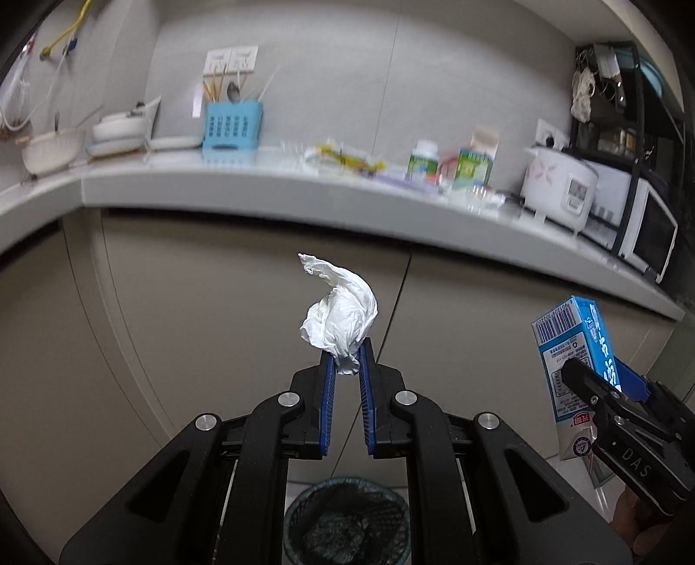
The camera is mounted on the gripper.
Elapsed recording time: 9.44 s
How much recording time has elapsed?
The elapsed recording time is 9.44 seconds.
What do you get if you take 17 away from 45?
Taking 17 away from 45 leaves 28.
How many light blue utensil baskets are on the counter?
Just one
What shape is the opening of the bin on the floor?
Round
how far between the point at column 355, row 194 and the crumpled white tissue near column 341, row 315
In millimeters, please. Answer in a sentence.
In the real scene, the point at column 355, row 194 and the crumpled white tissue near column 341, row 315 are separated by 129 mm, point to point.
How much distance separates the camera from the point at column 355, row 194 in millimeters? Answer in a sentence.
The point at column 355, row 194 is at a depth of 212 mm.
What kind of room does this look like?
Kitchen
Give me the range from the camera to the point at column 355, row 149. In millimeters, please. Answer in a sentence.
The scene depth at the point at column 355, row 149 is 666 mm.
